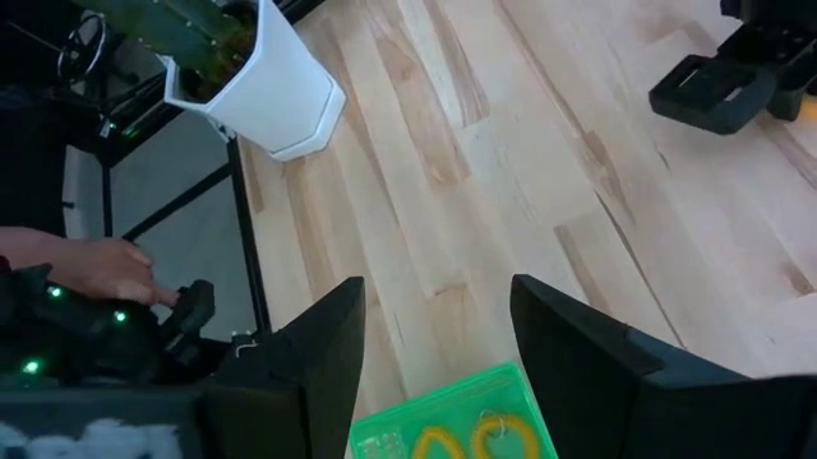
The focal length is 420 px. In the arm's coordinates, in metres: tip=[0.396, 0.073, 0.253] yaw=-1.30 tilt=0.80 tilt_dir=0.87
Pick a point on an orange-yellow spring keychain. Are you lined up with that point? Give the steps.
Orange-yellow spring keychain: at (492, 422)
Going straight down, the gripper lands at: (585, 329)
Gap right in the picture ≈ -0.078 m
Gap up in the picture ≈ -0.073 m
Picture right, in the arm's axes = (cos(yaw), sin(yaw)) = (cos(-1.30), sin(-1.30)) = (0.267, -0.964)
Picture up, in the arm's axes = (-sin(yaw), cos(yaw)) = (0.964, 0.267)
Move = gap right × picture right + gap up × picture up = -0.078 × (0.267, -0.964) + (-0.073) × (0.964, 0.267) = (-0.091, 0.056) m
Target = tip + move = (0.396, 0.073) + (-0.091, 0.056) = (0.305, 0.129) m
Distance to move = √((-0.091)² + 0.056²) = 0.107 m
Lined up (within 0.02 m)? 0.107 ≥ 0.02, so no
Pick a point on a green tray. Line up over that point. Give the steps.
Green tray: at (492, 393)
Going straight down, the gripper lands at: (585, 329)
Gap right in the picture ≈ -0.076 m
Gap up in the picture ≈ -0.050 m
Picture right, in the arm's axes = (cos(yaw), sin(yaw)) = (cos(-1.30), sin(-1.30)) = (0.267, -0.964)
Picture up, in the arm's axes = (-sin(yaw), cos(yaw)) = (0.964, 0.267)
Move = gap right × picture right + gap up × picture up = -0.076 × (0.267, -0.964) + (-0.050) × (0.964, 0.267) = (-0.068, 0.060) m
Target = tip + move = (0.396, 0.073) + (-0.068, 0.060) = (0.328, 0.133) m
Distance to move = √((-0.068)² + 0.060²) = 0.091 m
Already lined up (within 0.02 m)? 0.091 ≥ 0.02, so no
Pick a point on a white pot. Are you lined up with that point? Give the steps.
White pot: at (278, 102)
Going straight down, the gripper lands at: (585, 329)
Gap right in the picture ≈ -0.249 m
Gap up in the picture ≈ 0.223 m
Picture right, in the arm's axes = (cos(yaw), sin(yaw)) = (cos(-1.30), sin(-1.30)) = (0.267, -0.964)
Picture up, in the arm's axes = (-sin(yaw), cos(yaw)) = (0.964, 0.267)
Move = gap right × picture right + gap up × picture up = -0.249 × (0.267, -0.964) + 0.223 × (0.964, 0.267) = (0.148, 0.300) m
Target = tip + move = (0.396, 0.073) + (0.148, 0.300) = (0.544, 0.373) m
Distance to move = √(0.148² + 0.300²) = 0.335 m
Lined up (within 0.02 m)? 0.335 ≥ 0.02, so no
